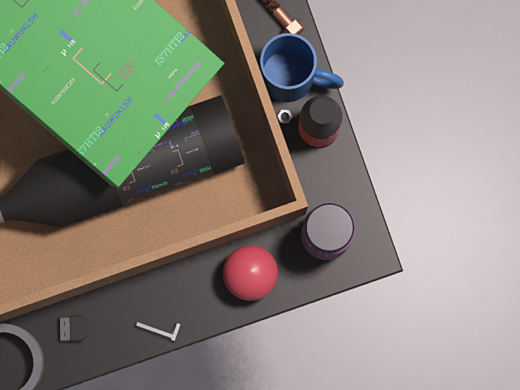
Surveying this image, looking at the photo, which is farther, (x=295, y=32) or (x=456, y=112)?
(x=456, y=112)

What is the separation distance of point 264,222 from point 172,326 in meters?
0.197

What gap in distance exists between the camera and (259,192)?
96.03 inches

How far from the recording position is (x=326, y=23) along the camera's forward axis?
11.165 ft

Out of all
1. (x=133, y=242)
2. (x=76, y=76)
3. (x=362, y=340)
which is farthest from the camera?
(x=362, y=340)

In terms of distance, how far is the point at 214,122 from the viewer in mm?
2360

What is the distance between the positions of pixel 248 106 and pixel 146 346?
1.050 ft

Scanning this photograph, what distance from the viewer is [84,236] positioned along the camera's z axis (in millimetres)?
2434

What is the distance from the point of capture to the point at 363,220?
243.9 centimetres

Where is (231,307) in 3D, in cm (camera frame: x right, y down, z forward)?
(-3.5, 13.7, 242.9)

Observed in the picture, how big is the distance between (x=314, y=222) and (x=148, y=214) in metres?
0.232

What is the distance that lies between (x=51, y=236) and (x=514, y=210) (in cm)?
116.4

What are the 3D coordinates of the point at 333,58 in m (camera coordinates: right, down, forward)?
(0.126, -0.232, 3.398)

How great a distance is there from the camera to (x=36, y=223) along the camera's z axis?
93.94 inches

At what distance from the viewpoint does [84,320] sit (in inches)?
95.19

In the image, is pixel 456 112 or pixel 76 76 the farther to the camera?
pixel 456 112

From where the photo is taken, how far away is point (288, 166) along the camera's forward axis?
2325 mm
